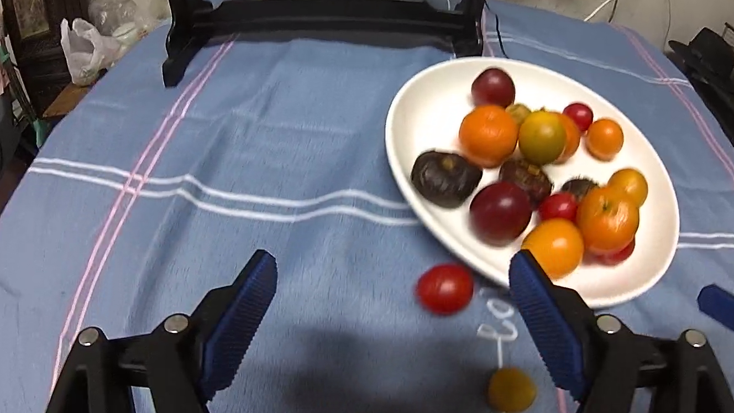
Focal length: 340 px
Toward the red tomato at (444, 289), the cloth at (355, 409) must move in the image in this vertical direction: up.
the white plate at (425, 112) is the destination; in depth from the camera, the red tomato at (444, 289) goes farther
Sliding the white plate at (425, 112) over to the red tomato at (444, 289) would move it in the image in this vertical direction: down.
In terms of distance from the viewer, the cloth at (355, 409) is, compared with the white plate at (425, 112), closer.
